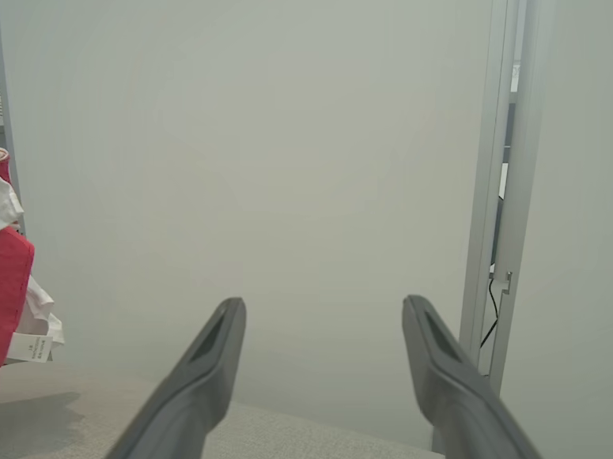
### Distance of point (597, 363) from camera < 110 cm? Answer in JSON.
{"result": true}

### Need depth of point (398, 398) from the camera. Report lengths in cm. No need to be exact. Answer in JSON.
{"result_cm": 62}

### At what distance from the camera does point (183, 20) appear (cm)? No need to be exact. Answer in JSON.
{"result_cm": 69}

### Depth of point (419, 310) from the viewer (cm)? No need to be exact. Answer in JSON.
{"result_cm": 9}

### Estimate how far from the lens point (9, 423) is. Report lengths in cm. No need to be exact. Answer in JSON.
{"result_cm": 37}

### If I'm looking through this camera, how far away is point (606, 189) (cm)? No need to be exact. Answer in JSON.
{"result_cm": 49}

